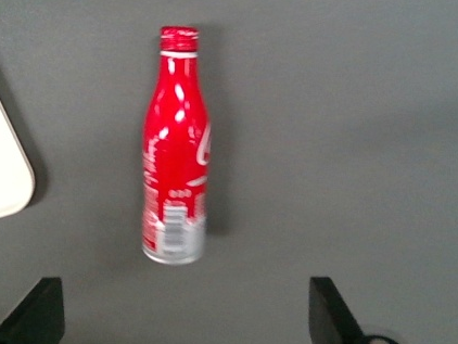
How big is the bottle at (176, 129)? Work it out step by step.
Real span ≈ 18.4 cm
Edges: (169, 264), (182, 26)
Span in pixels = sqrt((182 - 169)^2 + (264 - 26)^2) = 238 px
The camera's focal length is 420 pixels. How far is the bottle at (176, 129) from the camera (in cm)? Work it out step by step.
Depth = focal length * real span / span in pixels = 420 * 18.4 / 238 = 32.5 cm
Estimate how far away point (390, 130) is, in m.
0.345
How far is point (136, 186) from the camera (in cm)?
37.2
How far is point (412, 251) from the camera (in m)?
0.376
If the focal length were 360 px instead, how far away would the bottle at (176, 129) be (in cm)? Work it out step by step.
Depth = focal length * real span / span in pixels = 360 * 18.4 / 238 = 27.8 cm
